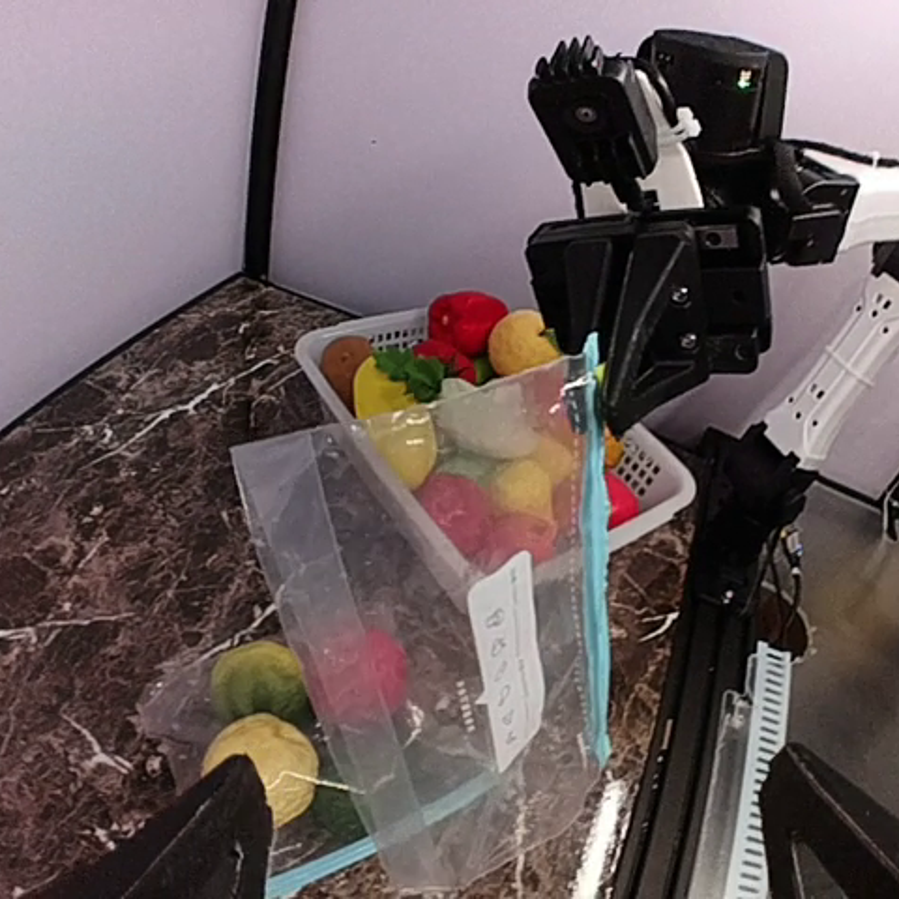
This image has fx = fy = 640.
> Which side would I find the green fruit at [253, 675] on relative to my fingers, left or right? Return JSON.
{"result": "left"}
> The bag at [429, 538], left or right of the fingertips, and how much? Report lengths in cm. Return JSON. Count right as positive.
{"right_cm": -2.3}
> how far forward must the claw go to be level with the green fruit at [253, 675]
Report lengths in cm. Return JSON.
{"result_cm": 22.4}
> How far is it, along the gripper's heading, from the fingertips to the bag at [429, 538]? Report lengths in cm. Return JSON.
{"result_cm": 9.0}
